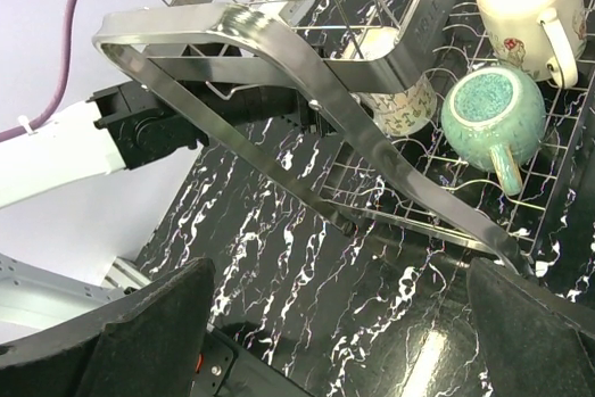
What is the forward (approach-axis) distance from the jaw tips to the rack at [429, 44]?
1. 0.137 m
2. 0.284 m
1
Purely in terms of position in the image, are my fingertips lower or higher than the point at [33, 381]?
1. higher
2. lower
1
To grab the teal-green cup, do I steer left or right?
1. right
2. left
1
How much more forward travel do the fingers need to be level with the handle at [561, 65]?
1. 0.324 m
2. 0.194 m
1
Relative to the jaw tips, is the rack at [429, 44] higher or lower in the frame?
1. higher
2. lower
1
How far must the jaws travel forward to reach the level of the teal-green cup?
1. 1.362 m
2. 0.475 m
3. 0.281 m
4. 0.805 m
3
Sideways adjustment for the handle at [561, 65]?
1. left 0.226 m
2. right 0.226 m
2
